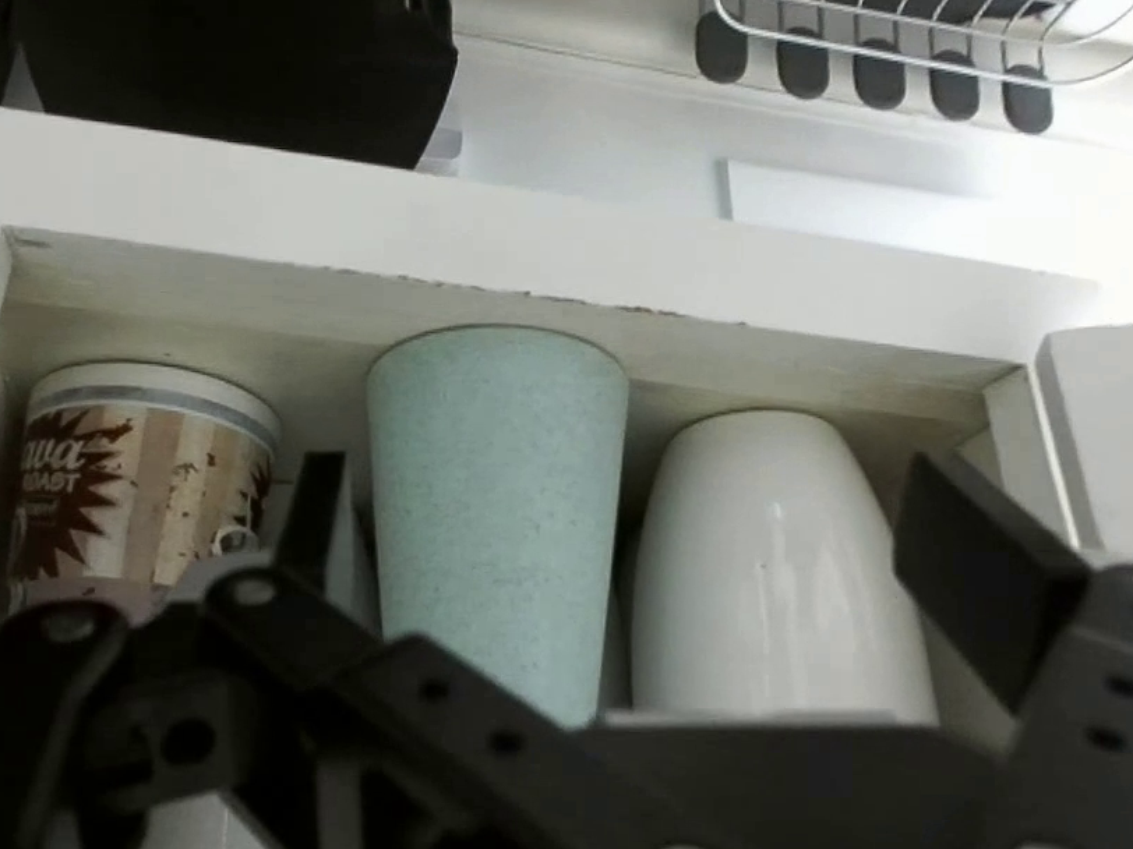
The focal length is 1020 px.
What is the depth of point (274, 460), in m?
0.369
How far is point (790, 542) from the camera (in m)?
0.325
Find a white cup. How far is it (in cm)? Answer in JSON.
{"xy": [777, 572], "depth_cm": 32.2}
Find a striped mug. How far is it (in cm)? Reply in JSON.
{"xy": [149, 476], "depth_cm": 32.8}
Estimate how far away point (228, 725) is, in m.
0.115
